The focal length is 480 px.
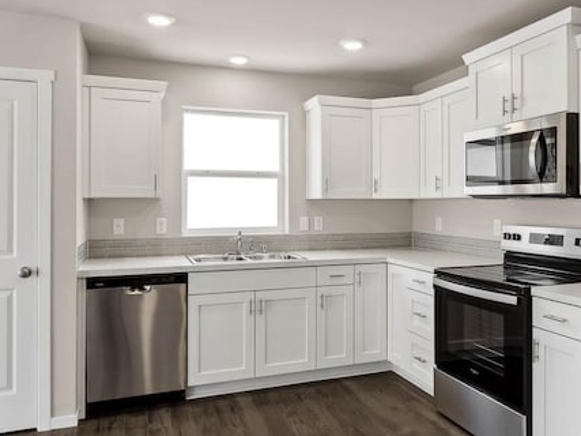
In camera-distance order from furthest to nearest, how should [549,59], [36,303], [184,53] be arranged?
[184,53], [36,303], [549,59]

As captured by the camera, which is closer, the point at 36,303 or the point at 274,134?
the point at 36,303

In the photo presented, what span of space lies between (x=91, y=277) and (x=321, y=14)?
84.9 inches

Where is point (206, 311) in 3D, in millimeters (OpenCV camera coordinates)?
(-577, 637, 3361)

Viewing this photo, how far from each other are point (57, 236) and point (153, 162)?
2.76ft

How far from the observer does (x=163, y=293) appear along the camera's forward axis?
10.6 ft

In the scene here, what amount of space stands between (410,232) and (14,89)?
3424 millimetres

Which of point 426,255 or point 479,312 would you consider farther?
point 426,255

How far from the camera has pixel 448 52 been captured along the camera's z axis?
3523 millimetres

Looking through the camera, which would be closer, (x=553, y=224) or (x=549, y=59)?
(x=549, y=59)

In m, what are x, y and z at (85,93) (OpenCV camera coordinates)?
(-1.41, -0.86, 3.31)

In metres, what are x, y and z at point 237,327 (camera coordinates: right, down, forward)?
(-0.37, 0.77, 3.43)

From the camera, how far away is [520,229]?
3.11m

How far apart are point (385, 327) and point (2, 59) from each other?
3.17 meters

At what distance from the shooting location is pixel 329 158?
3981 mm

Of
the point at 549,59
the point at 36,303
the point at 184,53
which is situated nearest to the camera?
the point at 549,59

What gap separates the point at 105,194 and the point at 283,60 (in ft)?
5.51

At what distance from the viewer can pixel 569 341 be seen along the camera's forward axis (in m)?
2.14

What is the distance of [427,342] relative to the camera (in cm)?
326

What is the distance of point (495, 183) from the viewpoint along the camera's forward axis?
2882 mm

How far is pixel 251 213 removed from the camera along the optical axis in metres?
4.17

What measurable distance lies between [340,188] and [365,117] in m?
0.65

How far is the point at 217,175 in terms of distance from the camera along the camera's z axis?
160 inches
